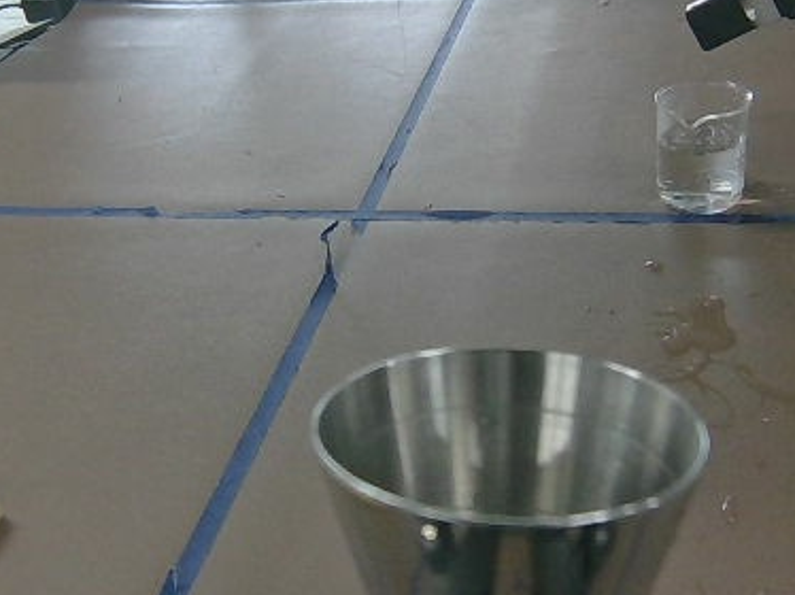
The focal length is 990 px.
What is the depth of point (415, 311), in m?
0.48
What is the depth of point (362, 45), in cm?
81.3
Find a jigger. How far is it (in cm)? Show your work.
Position in the image: (536, 572)
Opposite edges: (351, 548), (666, 548)
Span in pixels = 666 − 351 = 315 px
Actual span ≈ 5.8 cm
Distance = focal length × actual span ÷ span in pixels = 990 × 5.8 ÷ 315 = 18.2 cm
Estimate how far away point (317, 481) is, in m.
0.39
